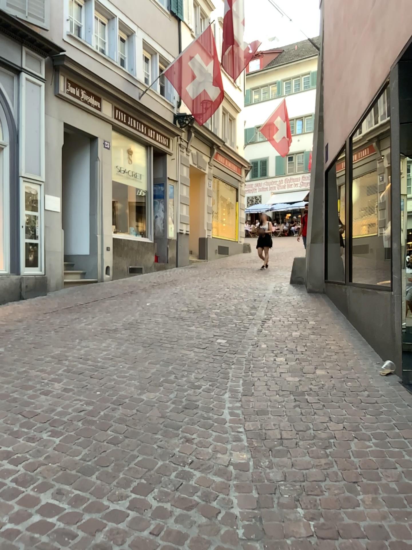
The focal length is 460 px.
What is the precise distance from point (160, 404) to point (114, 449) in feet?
2.19

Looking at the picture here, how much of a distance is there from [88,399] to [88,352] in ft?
3.59

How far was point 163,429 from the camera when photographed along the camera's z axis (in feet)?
8.90

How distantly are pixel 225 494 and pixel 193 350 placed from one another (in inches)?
90.5

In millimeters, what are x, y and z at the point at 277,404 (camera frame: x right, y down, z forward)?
(489, 919, 3129)

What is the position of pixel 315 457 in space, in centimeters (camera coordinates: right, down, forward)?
(58, 100, 242)

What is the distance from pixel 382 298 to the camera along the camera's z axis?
4.14m

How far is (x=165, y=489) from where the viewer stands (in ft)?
6.93

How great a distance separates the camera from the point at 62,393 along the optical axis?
10.4ft

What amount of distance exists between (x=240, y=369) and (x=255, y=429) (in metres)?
1.11

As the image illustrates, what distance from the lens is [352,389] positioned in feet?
11.0

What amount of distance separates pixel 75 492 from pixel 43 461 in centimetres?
32

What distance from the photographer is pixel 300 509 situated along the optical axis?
201 centimetres

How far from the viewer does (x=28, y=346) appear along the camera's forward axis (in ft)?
14.0

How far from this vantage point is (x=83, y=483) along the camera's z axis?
2117mm

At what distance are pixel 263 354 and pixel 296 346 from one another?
0.43m

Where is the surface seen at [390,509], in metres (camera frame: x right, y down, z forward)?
(0.81, 1.05, 2.00)

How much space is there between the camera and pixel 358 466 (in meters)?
2.33
